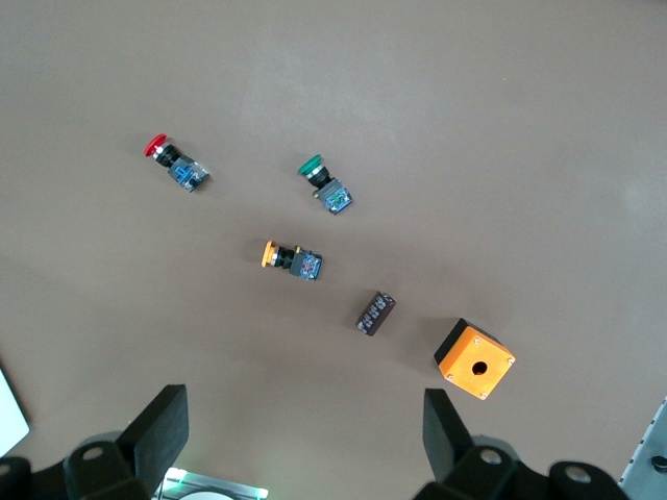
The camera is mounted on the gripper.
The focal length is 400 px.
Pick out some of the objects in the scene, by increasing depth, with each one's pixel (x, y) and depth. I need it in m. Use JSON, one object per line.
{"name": "yellow push button switch", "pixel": [472, 359], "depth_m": 0.561}
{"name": "black rectangular block", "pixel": [381, 304], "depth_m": 0.582}

